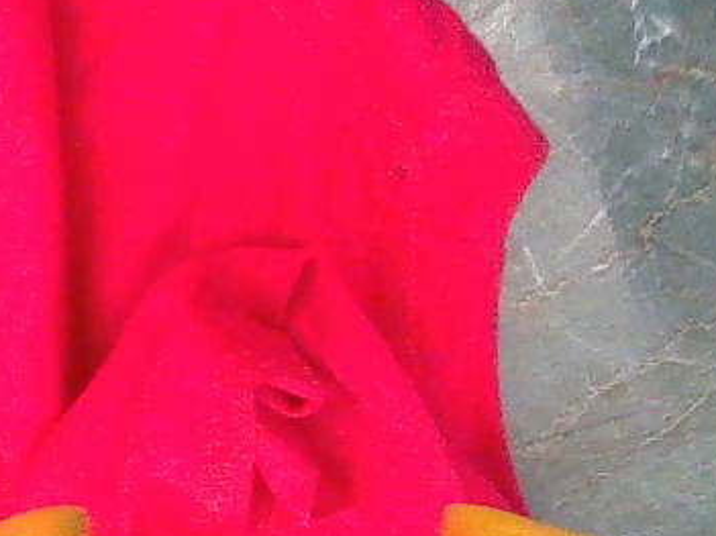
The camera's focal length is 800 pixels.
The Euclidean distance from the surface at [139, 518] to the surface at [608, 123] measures 13.0 centimeters.
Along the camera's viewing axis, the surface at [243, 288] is 16.8 centimeters out.
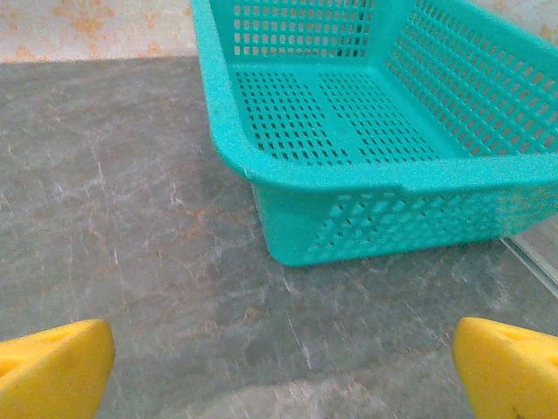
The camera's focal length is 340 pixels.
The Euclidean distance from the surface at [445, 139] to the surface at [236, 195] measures 21.4 centimeters.
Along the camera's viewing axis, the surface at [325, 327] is 18.9 centimeters out.
